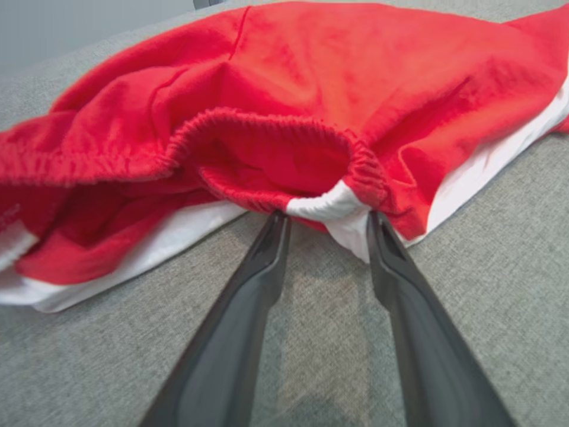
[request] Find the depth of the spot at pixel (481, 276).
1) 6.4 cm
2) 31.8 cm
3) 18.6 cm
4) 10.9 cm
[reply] 4
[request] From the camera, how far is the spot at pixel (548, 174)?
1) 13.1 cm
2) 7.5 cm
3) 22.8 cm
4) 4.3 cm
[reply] 1
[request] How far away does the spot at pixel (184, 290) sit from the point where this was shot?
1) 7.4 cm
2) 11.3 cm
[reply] 2
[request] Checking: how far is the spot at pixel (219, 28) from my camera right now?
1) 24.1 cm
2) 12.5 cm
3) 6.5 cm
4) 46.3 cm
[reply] 2
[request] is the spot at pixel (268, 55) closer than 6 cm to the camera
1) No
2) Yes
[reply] 1
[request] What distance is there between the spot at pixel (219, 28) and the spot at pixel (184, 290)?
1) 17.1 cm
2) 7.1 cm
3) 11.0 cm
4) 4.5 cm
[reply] 3
